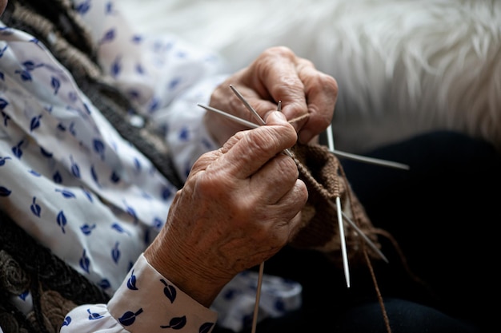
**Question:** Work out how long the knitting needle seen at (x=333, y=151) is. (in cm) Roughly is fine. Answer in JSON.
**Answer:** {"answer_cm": 18}

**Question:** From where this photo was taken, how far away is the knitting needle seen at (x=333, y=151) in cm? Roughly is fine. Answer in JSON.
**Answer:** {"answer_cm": 63}

